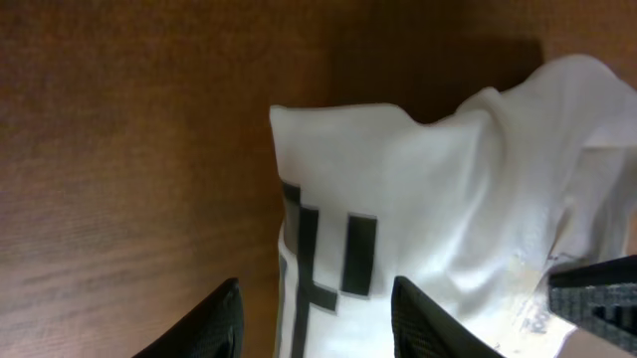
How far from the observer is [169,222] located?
145 millimetres

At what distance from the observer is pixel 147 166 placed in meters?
0.137

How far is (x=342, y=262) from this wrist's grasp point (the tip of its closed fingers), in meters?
0.026

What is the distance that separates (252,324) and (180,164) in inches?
3.63

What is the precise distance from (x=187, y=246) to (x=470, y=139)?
131mm

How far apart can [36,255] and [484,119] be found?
7.58 inches

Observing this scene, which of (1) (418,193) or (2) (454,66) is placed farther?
(2) (454,66)

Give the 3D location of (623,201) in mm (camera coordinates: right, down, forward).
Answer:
(141, 10, 148)

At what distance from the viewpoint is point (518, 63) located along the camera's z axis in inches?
6.87

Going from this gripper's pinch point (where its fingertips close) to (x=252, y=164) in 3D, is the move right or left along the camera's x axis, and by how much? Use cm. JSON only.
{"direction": "left", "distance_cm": 3.0}

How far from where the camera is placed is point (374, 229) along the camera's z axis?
118 millimetres

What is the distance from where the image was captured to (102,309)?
0.147m

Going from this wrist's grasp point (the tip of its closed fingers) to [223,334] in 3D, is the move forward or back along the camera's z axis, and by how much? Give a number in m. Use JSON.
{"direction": "back", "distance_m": 0.019}

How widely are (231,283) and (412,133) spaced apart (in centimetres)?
8.0

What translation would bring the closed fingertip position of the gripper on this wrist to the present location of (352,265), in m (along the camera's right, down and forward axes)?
(0.013, -0.003, 0.024)

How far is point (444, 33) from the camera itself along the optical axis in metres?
0.158

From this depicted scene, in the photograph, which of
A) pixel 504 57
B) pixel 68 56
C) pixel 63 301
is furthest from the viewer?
pixel 504 57

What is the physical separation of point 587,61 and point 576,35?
0.048 meters

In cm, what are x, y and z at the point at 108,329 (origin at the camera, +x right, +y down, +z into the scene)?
(-9.9, 7.0, 15.0)

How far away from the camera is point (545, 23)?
17.3 centimetres

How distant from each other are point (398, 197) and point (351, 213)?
0.018 m

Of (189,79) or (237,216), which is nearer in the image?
(189,79)

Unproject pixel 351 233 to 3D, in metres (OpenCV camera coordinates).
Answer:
(0.012, 0.019, 0.118)

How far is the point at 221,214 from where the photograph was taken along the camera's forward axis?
15.1 centimetres

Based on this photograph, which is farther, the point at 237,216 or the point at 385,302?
the point at 237,216

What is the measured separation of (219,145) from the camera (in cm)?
14.3

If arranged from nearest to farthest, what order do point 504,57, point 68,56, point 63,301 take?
point 68,56, point 63,301, point 504,57
